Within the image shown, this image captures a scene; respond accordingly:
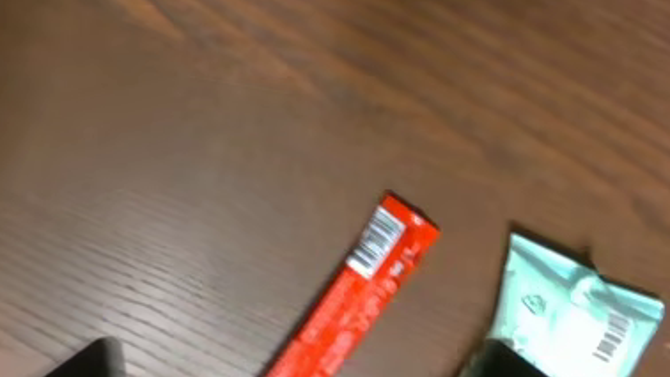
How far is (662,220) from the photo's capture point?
30.5cm

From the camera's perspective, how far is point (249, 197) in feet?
0.95

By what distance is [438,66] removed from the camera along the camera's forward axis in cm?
29.1

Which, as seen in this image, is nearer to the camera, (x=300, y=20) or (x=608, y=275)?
(x=300, y=20)

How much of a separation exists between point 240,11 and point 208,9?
16mm

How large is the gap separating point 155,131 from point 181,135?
14mm

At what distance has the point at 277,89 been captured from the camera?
0.29 meters

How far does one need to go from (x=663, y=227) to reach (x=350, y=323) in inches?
6.59

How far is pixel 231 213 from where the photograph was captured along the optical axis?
0.29 m

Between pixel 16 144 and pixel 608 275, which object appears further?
pixel 608 275

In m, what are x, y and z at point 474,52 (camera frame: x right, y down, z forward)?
(0.069, -0.069, 0.292)

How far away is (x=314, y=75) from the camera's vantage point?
0.29 m

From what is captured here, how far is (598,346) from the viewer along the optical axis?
285mm

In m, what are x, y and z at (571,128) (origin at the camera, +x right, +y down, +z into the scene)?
(0.118, -0.031, 0.298)

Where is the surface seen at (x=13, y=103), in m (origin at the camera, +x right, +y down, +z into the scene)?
(-0.163, -0.043, 0.277)

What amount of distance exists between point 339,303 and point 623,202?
15.3 cm

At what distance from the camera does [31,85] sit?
0.28m

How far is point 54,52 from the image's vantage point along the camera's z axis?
0.28 metres

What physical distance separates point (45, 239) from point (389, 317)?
0.18 m

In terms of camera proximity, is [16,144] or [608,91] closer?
[16,144]
